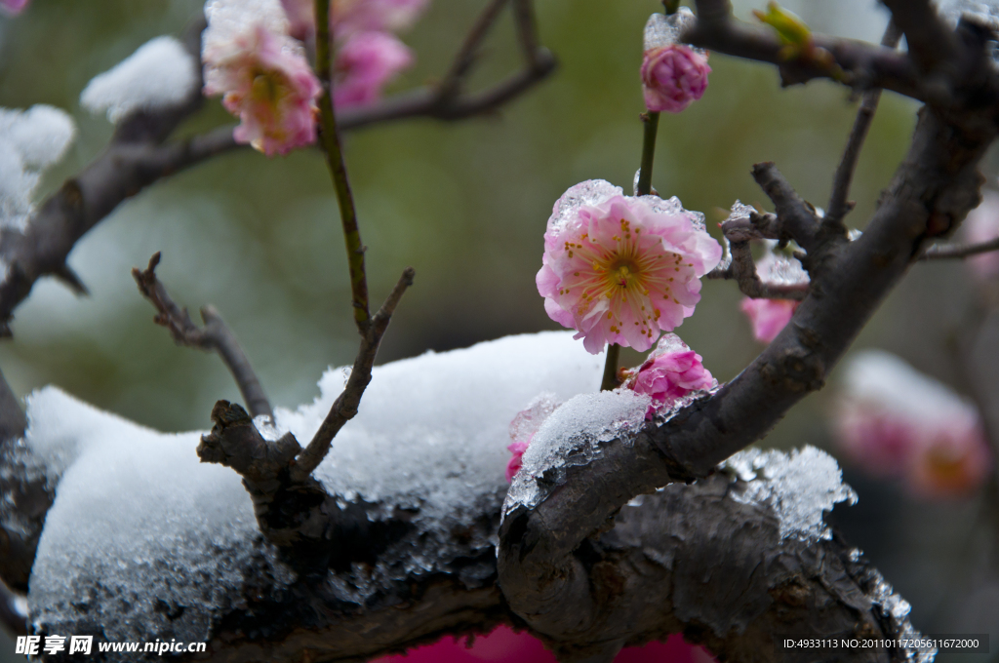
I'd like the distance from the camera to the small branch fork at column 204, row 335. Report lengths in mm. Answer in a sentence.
The estimated depth of the small branch fork at column 204, row 335 from the camera is 139 millimetres.
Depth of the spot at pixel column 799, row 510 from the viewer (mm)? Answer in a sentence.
In this image, the depth of the spot at pixel column 799, row 510 is roughly 124 millimetres.
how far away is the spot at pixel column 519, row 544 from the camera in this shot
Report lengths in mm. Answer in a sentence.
From where the picture was taken, the spot at pixel column 519, row 544 is about 102 millimetres away.
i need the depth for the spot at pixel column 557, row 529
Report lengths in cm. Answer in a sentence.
The spot at pixel column 557, row 529 sits 10.1 centimetres from the camera.
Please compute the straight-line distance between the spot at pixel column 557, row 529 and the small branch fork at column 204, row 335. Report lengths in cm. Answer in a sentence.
Going straight from the spot at pixel column 557, row 529 to the small branch fork at column 204, row 335 covers 7.3 centimetres.
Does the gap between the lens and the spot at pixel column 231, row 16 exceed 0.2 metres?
no
